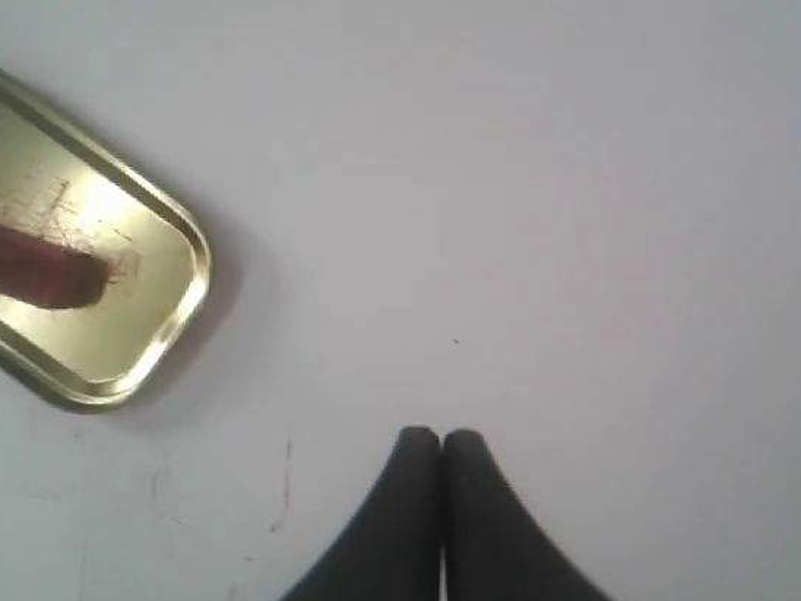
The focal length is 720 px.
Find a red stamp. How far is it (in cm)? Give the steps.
Location: (34, 269)
Endpoints: (21, 300), (42, 239)
Size in pixels = √((42 - 21)² + (300 - 239)²) = 65 px
True size ≈ 2.3 cm
Depth = focal length · true size / size in pixels = 720 · 2.3 / 65 = 25.5 cm
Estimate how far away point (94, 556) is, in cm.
25.9
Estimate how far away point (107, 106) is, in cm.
26.7
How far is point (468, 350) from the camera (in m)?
0.26
